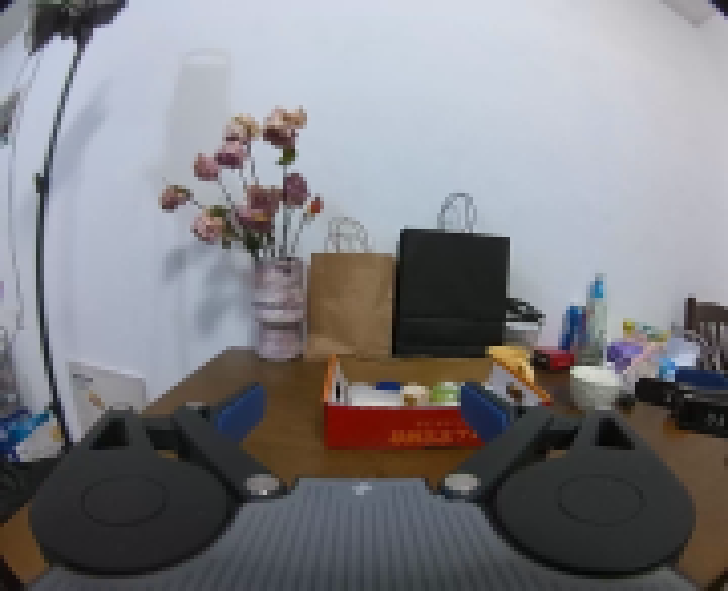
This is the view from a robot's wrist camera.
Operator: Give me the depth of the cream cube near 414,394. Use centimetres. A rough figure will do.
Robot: I'd estimate 56 cm.
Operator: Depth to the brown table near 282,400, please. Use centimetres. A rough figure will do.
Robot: Approximately 58 cm.
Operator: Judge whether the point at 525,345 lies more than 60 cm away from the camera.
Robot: Yep
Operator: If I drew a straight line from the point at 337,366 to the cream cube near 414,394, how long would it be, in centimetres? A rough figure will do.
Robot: That's roughly 16 cm.
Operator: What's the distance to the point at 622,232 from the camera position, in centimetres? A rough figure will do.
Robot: Its depth is about 82 cm.
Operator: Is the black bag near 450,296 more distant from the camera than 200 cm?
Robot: Nope
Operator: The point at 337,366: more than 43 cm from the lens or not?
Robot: Yep
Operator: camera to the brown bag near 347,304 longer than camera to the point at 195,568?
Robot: Yep
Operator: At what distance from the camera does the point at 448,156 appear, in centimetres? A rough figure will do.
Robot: It's 81 cm away.
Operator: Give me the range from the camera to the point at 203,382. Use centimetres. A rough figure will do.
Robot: Depth: 61 cm.
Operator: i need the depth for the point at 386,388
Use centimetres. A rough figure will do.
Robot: Roughly 60 cm.
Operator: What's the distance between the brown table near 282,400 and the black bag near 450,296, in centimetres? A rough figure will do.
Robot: Best guess: 43 cm.
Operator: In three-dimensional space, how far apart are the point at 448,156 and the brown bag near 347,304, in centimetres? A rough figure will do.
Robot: Approximately 47 cm.
